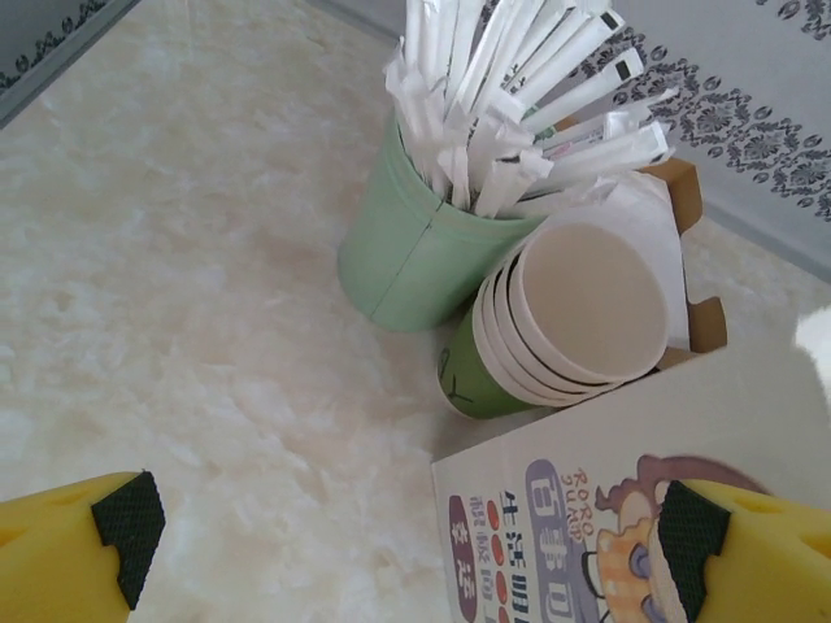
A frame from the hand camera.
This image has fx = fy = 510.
How far apart are the fingertips and the pale green cup located at (409, 253)?
(A) 42.8 centimeters (B) 21.6 centimeters (C) 84.8 centimeters (D) 168.1 centimeters
Answer: (B) 21.6 centimeters
